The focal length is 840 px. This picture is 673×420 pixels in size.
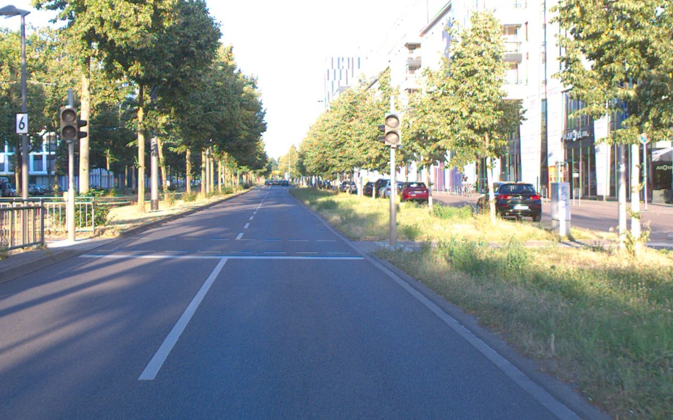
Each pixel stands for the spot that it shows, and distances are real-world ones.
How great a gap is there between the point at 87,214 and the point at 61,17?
18.7ft

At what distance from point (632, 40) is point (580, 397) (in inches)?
379

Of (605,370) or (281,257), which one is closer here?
(605,370)

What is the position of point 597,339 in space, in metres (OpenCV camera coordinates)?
(2.20, 1.04, 7.29)

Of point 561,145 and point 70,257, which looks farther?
point 561,145

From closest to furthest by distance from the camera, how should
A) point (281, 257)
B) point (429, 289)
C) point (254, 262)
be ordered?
point (429, 289) < point (254, 262) < point (281, 257)

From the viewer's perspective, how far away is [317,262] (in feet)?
52.9

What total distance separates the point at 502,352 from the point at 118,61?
68.3 feet

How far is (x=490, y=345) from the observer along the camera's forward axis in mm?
7955

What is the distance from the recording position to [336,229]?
28085mm

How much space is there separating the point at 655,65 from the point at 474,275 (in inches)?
205

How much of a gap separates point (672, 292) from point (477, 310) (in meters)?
2.48

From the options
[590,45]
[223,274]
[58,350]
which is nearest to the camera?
[58,350]

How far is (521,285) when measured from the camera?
38.3 ft

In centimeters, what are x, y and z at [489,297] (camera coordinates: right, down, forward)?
(186, 102, 1040)

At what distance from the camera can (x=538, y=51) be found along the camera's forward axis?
6258 centimetres

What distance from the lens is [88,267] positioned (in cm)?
1493

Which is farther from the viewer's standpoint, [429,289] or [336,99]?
[336,99]

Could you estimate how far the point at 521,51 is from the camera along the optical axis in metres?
66.1

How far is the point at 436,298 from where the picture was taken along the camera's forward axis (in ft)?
35.5

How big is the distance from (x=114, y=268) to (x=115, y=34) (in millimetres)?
9366

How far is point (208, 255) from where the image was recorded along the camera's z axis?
58.0ft

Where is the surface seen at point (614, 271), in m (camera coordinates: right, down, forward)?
(4.14, 0.88, 12.83)
